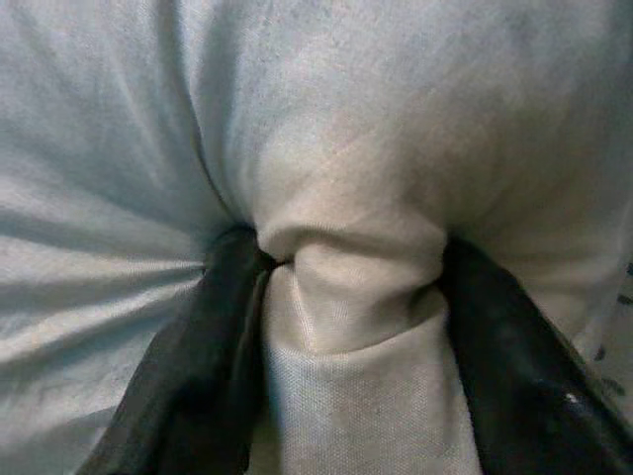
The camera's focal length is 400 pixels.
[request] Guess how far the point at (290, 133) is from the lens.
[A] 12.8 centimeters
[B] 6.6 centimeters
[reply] B
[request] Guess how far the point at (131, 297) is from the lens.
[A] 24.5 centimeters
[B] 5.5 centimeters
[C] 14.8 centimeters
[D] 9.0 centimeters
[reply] D
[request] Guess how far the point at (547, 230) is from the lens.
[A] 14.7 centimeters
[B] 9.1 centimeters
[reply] B
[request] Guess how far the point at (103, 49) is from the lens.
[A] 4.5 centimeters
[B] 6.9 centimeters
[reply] B
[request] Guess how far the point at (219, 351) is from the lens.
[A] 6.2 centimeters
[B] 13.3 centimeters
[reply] A
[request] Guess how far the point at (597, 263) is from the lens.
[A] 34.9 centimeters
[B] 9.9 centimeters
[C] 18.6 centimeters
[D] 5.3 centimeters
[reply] B
